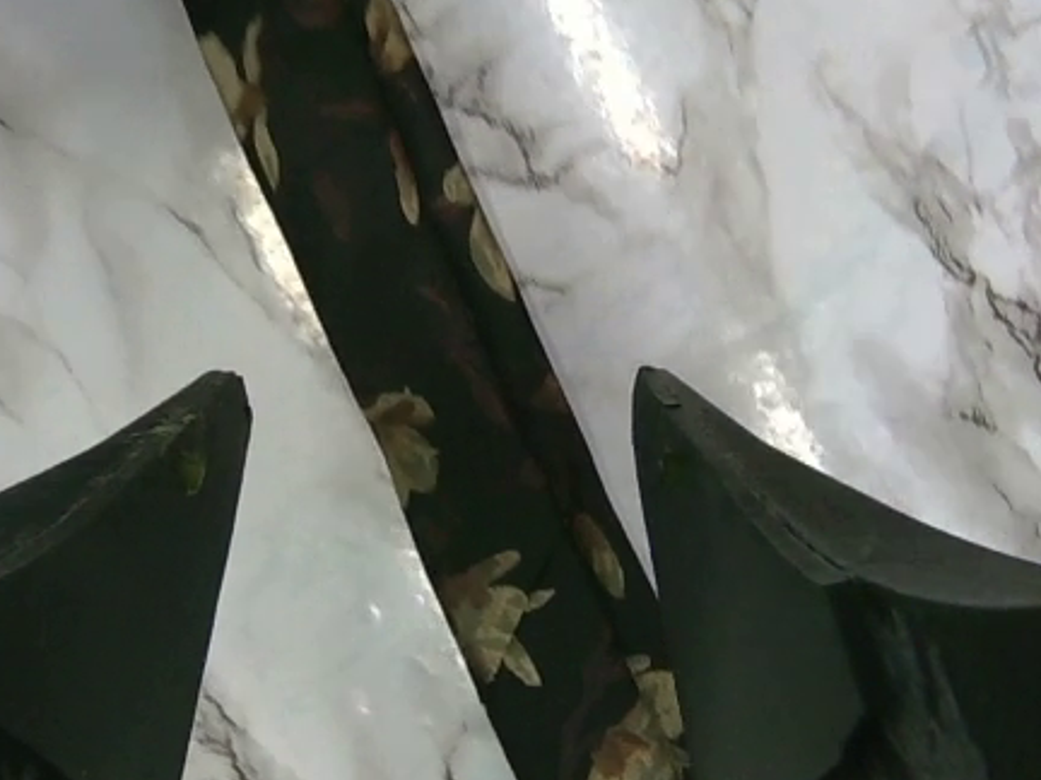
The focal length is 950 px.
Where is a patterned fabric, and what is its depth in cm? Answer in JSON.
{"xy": [540, 581], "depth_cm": 20.7}
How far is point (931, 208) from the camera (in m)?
0.200
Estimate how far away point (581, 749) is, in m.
0.206
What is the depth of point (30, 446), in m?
0.227
